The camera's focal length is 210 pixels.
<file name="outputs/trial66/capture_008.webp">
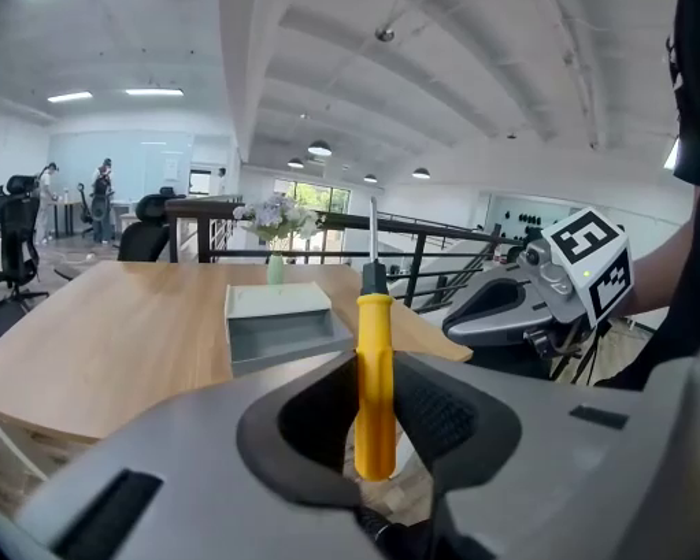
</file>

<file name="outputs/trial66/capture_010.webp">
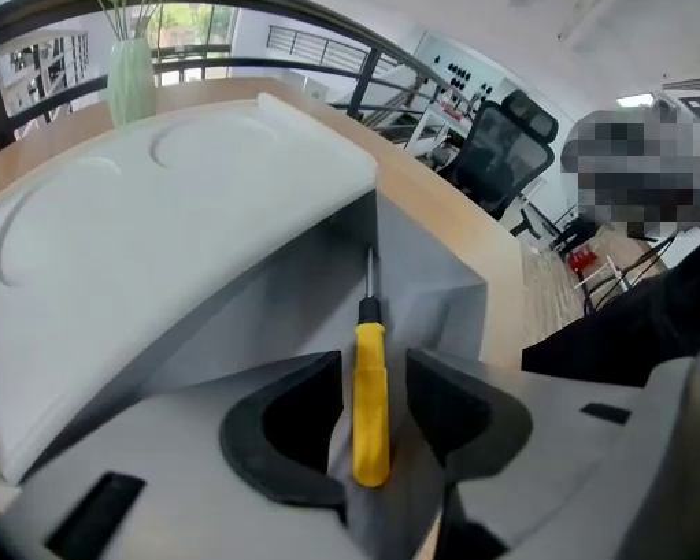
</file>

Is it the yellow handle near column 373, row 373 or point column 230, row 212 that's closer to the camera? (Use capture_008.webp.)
The yellow handle near column 373, row 373.
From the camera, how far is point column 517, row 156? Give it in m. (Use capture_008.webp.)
~3.86 m.
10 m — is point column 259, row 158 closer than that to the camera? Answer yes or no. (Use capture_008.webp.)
Yes.
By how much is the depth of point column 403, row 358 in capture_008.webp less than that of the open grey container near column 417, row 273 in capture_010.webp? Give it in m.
0.06 m.
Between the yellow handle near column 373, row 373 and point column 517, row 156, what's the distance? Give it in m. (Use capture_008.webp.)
~6.67 m.
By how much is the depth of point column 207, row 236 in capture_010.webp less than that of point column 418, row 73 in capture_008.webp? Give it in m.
2.38 m.
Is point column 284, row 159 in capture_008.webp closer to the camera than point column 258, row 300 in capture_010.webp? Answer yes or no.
No.
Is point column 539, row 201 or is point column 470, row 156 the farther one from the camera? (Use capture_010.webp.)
Point column 539, row 201.
